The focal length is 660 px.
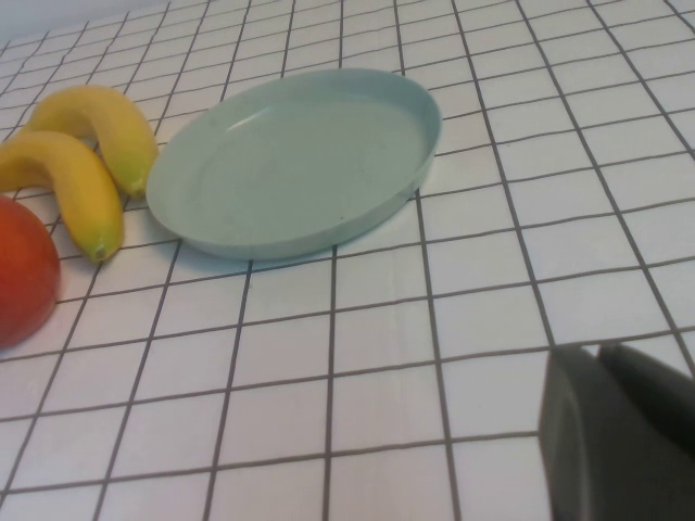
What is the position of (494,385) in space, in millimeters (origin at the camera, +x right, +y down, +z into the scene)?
(63, 47, 280)

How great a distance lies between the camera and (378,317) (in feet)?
1.07

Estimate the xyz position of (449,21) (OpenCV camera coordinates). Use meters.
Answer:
(0.090, -0.221, 0.578)

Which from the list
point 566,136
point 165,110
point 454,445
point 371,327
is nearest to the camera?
point 454,445

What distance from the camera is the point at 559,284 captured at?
0.32 meters

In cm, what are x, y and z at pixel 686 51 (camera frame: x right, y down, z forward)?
(23.4, -15.3, 45.6)

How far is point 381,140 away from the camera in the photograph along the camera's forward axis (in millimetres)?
437

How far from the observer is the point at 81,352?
0.35m

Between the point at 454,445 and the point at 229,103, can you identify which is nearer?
the point at 454,445

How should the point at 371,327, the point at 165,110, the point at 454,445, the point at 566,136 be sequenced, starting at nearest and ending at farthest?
the point at 454,445, the point at 371,327, the point at 566,136, the point at 165,110

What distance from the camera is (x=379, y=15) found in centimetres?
62.1

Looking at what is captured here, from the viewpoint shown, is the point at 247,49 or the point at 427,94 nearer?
the point at 427,94

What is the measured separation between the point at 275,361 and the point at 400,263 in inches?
3.42

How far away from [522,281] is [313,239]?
0.11m

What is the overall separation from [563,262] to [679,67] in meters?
0.21

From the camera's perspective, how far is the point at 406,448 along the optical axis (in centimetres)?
26.6

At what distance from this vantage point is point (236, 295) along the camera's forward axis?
36.1cm

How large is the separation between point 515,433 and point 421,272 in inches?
4.29

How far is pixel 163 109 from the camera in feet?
1.87

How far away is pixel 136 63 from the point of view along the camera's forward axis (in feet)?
2.20

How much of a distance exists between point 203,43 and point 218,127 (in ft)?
0.76

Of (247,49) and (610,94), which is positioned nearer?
(610,94)

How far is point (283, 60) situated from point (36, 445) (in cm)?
40.2
